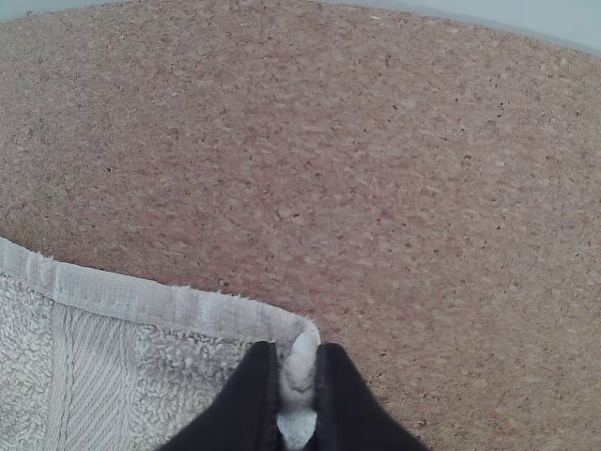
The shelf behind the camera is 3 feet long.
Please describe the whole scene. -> A dark gripper at the bottom of the view is holding the corner of a whitish terry cloth with a hemmed edge. The cloth lies over a brown, speckled surface that looks like cork. A strip of pale grey shows along the top edge of the photo.
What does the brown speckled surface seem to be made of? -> Cork, or something like it
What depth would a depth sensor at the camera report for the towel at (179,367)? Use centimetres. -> 10.8
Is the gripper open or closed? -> The gripper looks closed, with its dark fingers pinching the corner of some fabric.
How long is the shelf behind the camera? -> The shelf behind the camera is 3 feet long.
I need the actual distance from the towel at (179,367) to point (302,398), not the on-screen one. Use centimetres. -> 2.8
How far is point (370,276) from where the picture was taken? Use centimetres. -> 10.6
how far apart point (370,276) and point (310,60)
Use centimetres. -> 5.0
